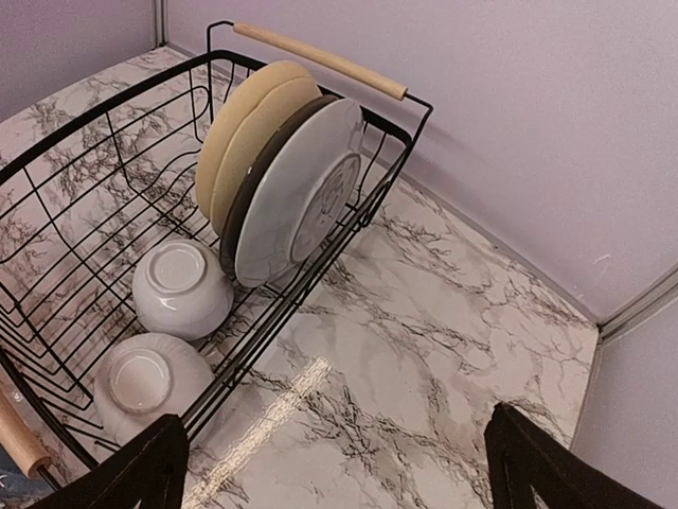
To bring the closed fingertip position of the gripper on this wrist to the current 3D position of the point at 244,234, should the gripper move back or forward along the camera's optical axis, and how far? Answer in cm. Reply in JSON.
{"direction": "forward", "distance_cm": 18.6}

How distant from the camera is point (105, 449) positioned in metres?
0.273

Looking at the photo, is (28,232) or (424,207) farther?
(424,207)

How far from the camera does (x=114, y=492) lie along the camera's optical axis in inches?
2.15

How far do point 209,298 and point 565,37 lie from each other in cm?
50.7

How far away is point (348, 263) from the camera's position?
46.5 cm

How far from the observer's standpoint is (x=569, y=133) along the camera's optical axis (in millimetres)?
400

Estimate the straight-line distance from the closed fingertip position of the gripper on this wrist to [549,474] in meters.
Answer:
0.057

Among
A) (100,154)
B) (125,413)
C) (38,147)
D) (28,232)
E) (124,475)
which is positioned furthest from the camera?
(100,154)

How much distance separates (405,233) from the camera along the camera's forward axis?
51.6cm

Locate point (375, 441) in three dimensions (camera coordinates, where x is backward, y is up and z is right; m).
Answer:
(-0.339, -0.194, 0.046)

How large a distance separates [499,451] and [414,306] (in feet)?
1.200

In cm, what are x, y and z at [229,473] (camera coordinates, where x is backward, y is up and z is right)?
(-29.3, -20.9, -9.6)

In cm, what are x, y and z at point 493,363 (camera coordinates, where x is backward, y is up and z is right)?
(-41.8, -14.1, 20.6)

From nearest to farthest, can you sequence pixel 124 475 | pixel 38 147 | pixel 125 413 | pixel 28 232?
pixel 124 475 → pixel 125 413 → pixel 38 147 → pixel 28 232

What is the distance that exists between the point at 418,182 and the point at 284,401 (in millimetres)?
412

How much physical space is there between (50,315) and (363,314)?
377mm

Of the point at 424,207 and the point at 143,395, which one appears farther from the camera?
the point at 424,207

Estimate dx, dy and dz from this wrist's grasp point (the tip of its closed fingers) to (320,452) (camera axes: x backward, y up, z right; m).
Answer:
(-0.229, -0.146, -0.013)

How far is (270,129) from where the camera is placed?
0.304 metres

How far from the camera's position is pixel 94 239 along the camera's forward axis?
0.407 metres

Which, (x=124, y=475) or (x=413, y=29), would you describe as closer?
(x=124, y=475)

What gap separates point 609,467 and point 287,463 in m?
0.387

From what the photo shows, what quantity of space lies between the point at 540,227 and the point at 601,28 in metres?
0.311

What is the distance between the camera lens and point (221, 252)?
0.302 meters

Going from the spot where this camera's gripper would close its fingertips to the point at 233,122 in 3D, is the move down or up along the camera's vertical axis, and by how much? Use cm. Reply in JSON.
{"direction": "up", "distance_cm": 16.3}

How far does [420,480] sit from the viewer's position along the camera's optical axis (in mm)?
320
